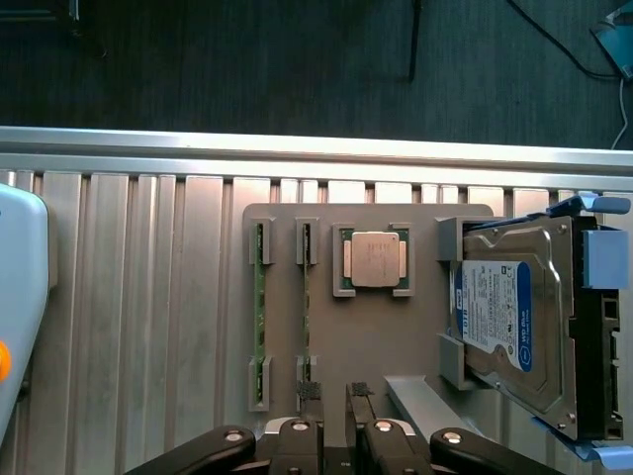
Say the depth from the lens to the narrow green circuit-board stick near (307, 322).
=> About 0.308 meters.
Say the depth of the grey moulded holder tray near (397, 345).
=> About 0.318 meters.
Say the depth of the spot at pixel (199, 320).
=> About 0.322 meters.
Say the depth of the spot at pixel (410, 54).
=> About 1.221 meters.
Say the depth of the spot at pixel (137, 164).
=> About 0.327 meters.
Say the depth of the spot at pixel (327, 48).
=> About 1.210 meters.
